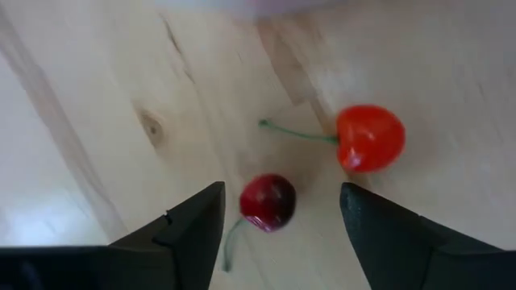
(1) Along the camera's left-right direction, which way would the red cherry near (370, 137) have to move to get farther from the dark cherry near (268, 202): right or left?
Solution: right
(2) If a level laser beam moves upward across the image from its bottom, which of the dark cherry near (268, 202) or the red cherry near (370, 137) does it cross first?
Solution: the dark cherry
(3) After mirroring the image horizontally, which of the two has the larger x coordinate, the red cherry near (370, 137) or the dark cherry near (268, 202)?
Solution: the dark cherry
